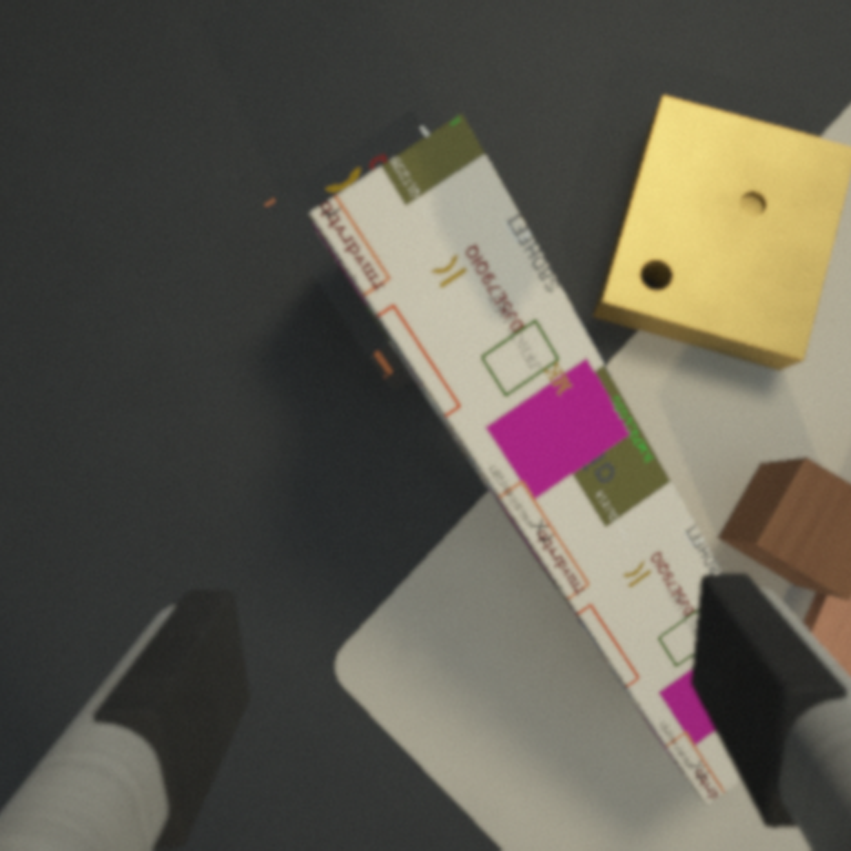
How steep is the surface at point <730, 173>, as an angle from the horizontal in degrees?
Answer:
0 degrees.
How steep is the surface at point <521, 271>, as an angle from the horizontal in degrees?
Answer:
22 degrees.
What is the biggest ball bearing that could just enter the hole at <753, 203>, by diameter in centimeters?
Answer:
1.1 centimeters.
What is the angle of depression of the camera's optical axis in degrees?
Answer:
82 degrees.
